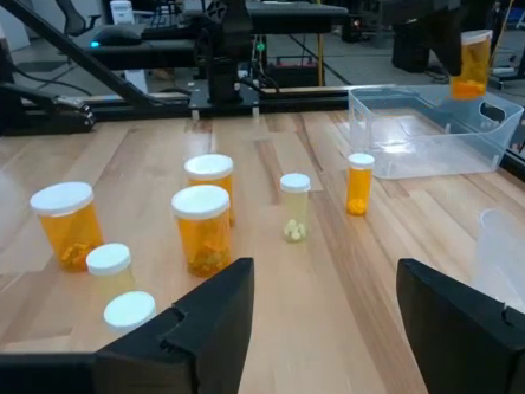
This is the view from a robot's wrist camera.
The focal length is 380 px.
A gripper closing on the wide white cap located at (109, 259) needs an opening of about 28 mm.
The z-distance from the camera to the wide white cap located at (109, 259) is 250 mm.
